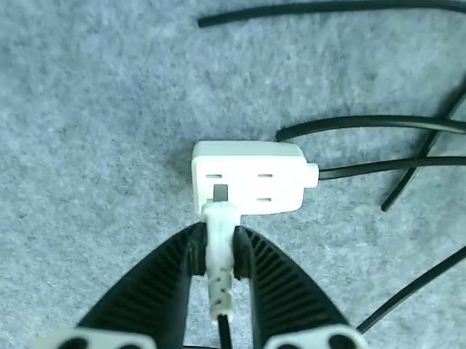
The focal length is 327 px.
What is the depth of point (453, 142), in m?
0.152
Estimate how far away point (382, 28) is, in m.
0.132
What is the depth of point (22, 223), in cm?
18.2
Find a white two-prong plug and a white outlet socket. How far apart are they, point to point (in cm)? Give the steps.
White two-prong plug: at (219, 243), depth: about 12.3 cm
White outlet socket: at (251, 178), depth: about 14.1 cm
Gap in the image plane: about 2.7 cm
Depth gap = 14.1 - 12.3 = 1.8 cm
Total distance = sqrt(gap in the image plane^2 + depth gap^2) = sqrt(2.7^2 + 1.8^2) = 3.2 cm
